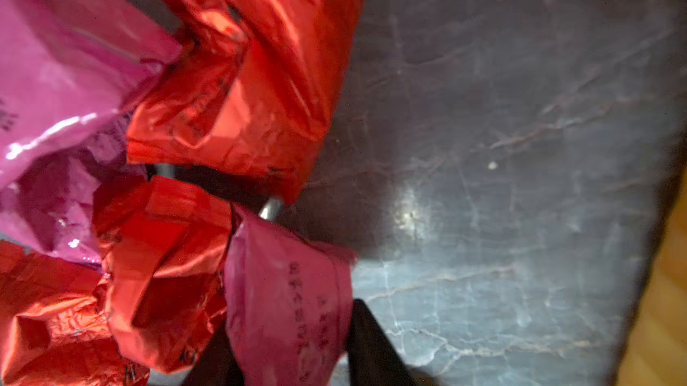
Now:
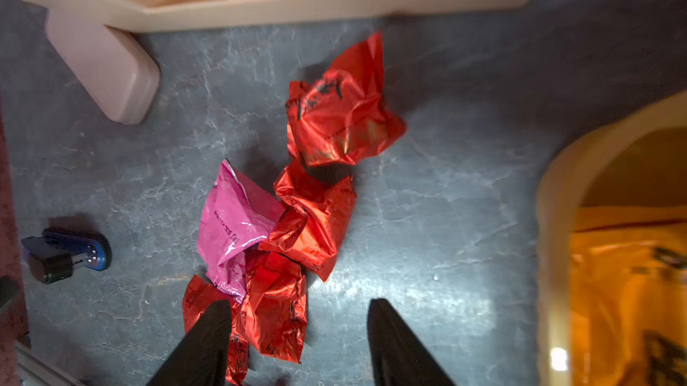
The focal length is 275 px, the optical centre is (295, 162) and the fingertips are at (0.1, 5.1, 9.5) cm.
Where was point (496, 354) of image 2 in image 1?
[569, 270]
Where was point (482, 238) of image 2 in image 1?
[596, 74]
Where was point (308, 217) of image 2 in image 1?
[249, 48]
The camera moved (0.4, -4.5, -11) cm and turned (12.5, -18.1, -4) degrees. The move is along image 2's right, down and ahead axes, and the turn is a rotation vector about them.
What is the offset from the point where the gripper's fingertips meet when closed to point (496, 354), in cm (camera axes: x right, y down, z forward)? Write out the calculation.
In image 1: (569, 270)
Lens distortion: small
Corrected for the turn = (569, 270) rotated by (-12.5, 18.1, 4) degrees = (916, 492)
Disparity in x = 916 - 496 = 420 px
Pixels from centre = 916 - 295 = 621 px
Depth = (focal length * move right - pixels from centre * move ahead) / disparity = (275 * 0.4 - 621 * (-11)) / 420 = (110 - (-6831)) / 420 = 6941 / 420 = 16.5 cm
Right of the camera ~ 12.1 cm
Down from the camera ~ 10.8 cm
From the fingertips = (right, down, depth) - fingertips = (12.1, 10.8, 16.5) - (0.1, 5.1, 9.5) = (12.0, 5.7, 7.0) cm
Would the fingertips close on that exact spot? no
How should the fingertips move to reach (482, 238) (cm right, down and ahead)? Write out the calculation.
In image 1: (596, 74)
Lens distortion: small
Corrected for the turn = (596, 74) rotated by (-12.5, 18.1, 4) degrees = (878, 140)
Disparity in x = 878 - 482 = 396 px
Pixels from centre = 878 - 295 = 583 px
Depth = (focal length * move right - pixels from centre * move ahead) / disparity = (275 * 0.4 - 583 * (-11)) / 396 = (110 - (-6413)) / 396 = 6523 / 396 = 16.5 cm
Right of the camera ~ 11.2 cm
Down from the camera ~ 4.2 cm
From the fingertips = (right, down, depth) - fingertips = (11.2, 4.2, 16.5) - (0.1, 5.1, 9.5) = (11.1, -0.9, 7.0) cm
Would the fingertips close on that exact spot? no
